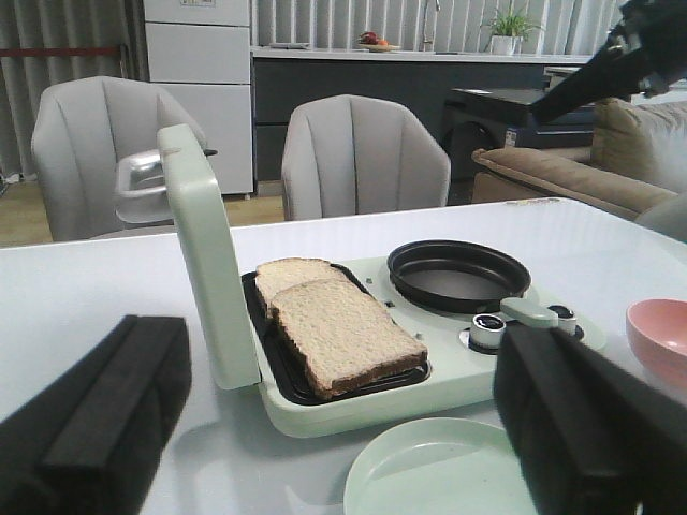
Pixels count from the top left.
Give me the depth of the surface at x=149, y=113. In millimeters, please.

1628 mm.

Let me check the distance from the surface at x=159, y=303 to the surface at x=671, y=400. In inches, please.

26.1 in.

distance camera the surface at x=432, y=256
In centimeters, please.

68.7 cm.

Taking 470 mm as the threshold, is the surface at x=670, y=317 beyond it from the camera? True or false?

True.

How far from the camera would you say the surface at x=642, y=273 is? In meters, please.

0.822 m.

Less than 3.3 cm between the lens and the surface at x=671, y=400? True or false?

False.

